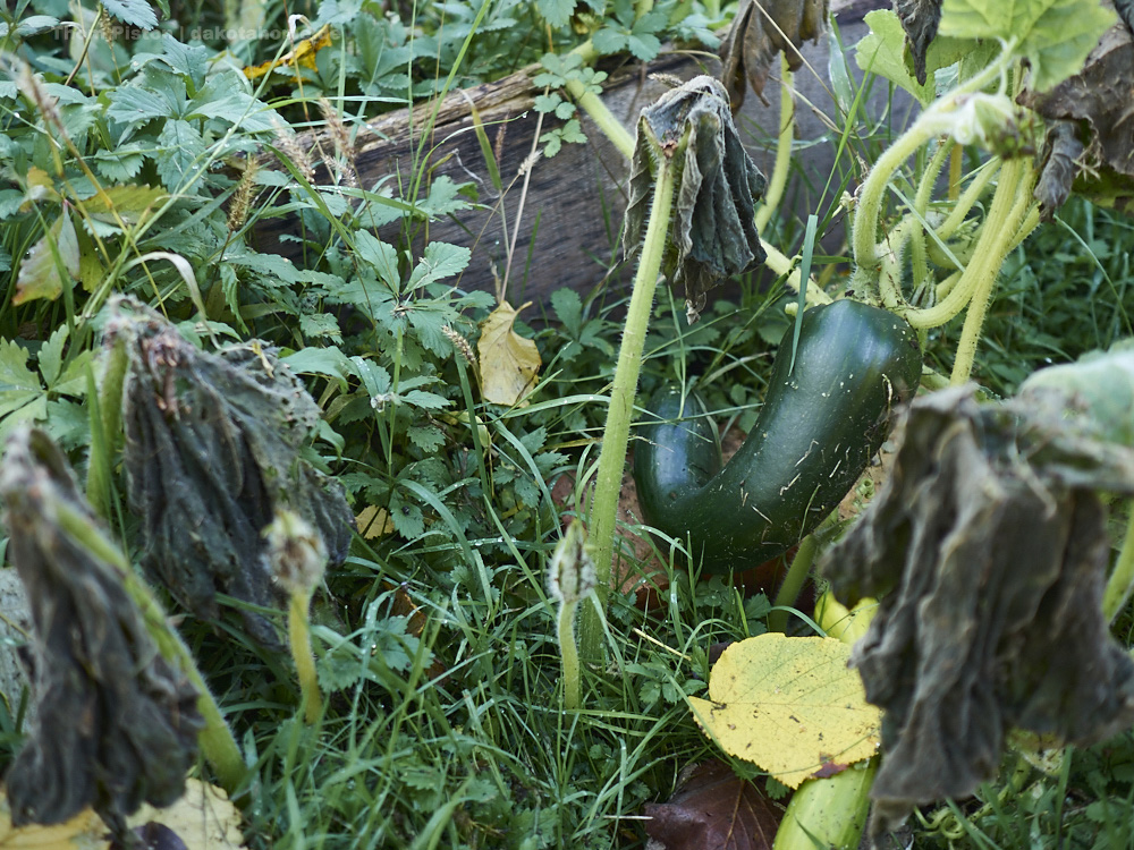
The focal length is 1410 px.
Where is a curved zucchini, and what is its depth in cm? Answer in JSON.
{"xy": [781, 441], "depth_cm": 88.3}
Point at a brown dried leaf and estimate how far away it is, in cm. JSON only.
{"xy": [700, 189], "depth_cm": 80.2}
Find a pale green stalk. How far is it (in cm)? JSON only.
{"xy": [623, 402], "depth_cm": 81.3}
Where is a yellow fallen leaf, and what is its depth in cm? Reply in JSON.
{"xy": [788, 707], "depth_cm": 80.7}
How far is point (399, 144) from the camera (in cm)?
103.1
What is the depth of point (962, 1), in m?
0.716
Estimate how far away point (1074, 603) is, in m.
0.620
